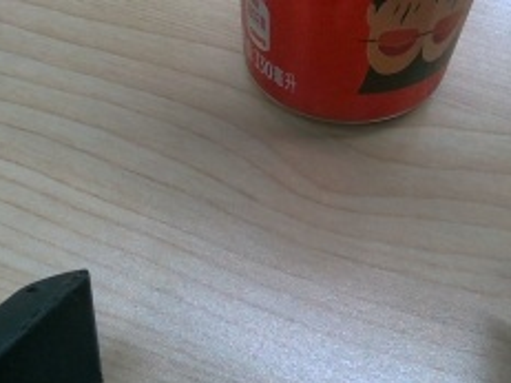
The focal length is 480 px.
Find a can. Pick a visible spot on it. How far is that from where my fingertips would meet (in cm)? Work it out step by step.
Where the fingertips would meet: at (309, 293), depth ≈ 11.2 cm
Can: at (348, 58), depth ≈ 10.8 cm
Forward = object depth - fingertip depth = 10.8 - 11.2 = -0.4 cm
Right of the fingertips ≈ 0.9 cm
Down from the fingertips ≈ -5.3 cm
Distance = √(forward² + right² + down²) = √((-0.4)² + 0.9² + (-5.3)²) = 5.4 cm
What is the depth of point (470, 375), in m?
0.10
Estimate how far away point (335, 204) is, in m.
0.12
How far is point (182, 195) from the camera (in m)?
0.12
